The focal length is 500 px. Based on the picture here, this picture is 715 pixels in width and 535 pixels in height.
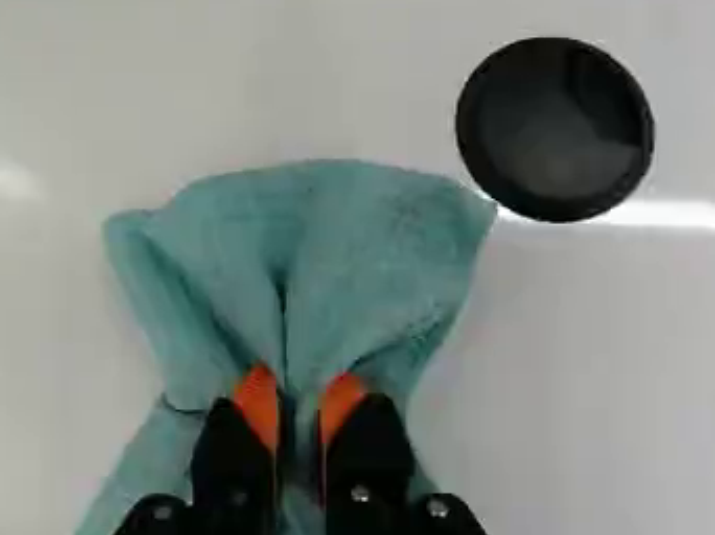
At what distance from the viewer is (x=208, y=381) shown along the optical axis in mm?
176

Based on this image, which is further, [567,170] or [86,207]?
[567,170]

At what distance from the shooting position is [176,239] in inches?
7.01

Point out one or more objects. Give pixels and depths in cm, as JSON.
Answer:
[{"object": "towel", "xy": [308, 264], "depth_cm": 17.7}, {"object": "round black disc", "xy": [552, 128], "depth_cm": 24.6}]

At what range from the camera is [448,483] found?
210 millimetres

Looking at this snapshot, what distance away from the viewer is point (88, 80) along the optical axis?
0.742ft

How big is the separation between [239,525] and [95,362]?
0.12 metres

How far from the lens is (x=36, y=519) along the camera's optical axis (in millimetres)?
187

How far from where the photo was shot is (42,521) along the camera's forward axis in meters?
0.19

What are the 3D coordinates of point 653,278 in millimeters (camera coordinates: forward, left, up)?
(237, -129, -5)

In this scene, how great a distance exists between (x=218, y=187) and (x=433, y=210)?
8.0 cm

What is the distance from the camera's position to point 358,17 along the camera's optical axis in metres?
0.25

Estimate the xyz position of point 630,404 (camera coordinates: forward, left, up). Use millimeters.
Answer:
(225, -115, -59)

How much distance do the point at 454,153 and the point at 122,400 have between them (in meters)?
0.18

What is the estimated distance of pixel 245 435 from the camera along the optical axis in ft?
0.44

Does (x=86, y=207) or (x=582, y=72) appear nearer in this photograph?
(x=86, y=207)

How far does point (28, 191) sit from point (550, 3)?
0.26m

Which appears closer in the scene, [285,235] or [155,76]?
[285,235]
